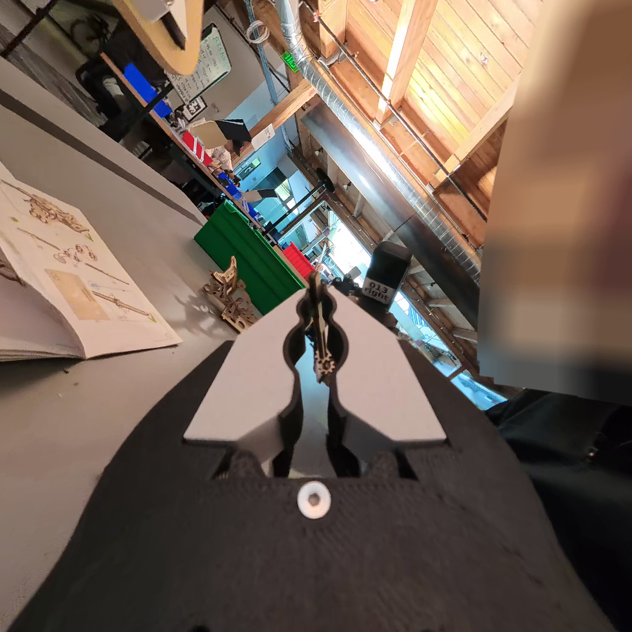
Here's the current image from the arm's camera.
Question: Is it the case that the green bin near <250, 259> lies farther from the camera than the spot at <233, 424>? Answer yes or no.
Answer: Yes

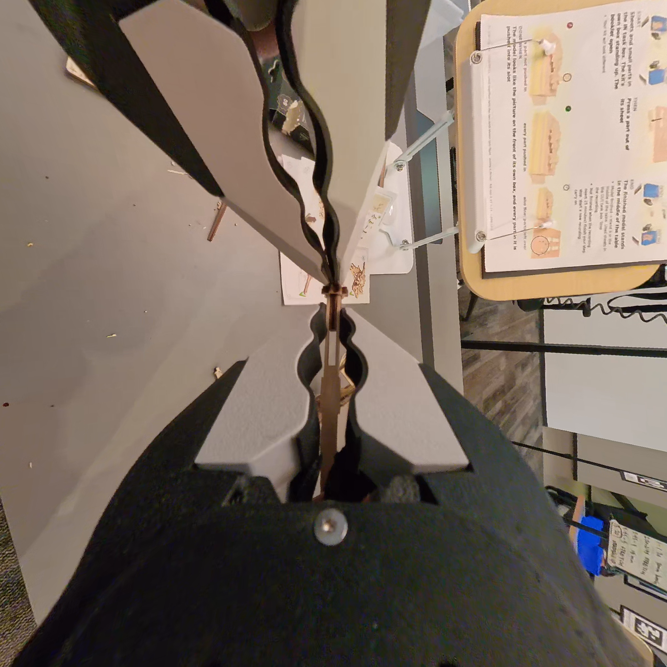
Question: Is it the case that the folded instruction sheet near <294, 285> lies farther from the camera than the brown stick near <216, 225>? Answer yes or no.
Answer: Yes

